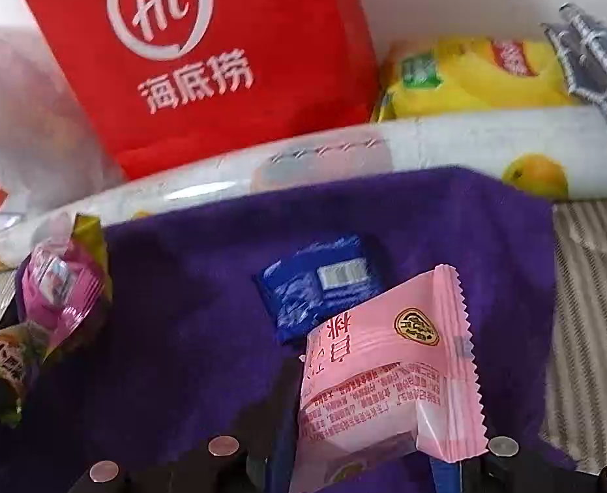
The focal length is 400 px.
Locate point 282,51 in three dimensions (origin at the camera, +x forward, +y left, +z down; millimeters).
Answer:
(225, 16, -119)

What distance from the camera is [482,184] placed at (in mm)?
177

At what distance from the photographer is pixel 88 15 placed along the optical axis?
22.4cm

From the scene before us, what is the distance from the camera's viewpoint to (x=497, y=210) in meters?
0.168

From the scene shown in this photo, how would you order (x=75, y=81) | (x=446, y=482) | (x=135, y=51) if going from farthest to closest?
(x=75, y=81) > (x=135, y=51) > (x=446, y=482)

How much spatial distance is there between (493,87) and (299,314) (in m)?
0.192

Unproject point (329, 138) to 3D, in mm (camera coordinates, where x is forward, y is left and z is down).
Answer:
(229, -14, -63)

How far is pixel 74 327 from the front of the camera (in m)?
0.199

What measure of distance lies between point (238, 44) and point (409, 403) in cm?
22.7

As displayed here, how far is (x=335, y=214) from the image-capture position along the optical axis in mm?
210

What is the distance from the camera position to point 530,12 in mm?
268

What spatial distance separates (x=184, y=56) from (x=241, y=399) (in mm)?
214

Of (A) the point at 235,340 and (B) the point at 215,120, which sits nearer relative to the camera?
(A) the point at 235,340

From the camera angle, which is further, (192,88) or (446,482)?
(192,88)

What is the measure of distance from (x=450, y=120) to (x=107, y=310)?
0.227 metres

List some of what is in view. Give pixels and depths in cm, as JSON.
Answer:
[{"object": "pale pink wrapped snack", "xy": [387, 372], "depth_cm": 8.4}, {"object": "blue packet", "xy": [319, 284], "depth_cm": 18.8}, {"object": "towel", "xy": [192, 347], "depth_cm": 20.6}, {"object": "yellow packet", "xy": [473, 75], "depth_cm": 23.8}]

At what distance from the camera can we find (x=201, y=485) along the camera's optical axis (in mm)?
64

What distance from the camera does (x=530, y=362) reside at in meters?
0.114
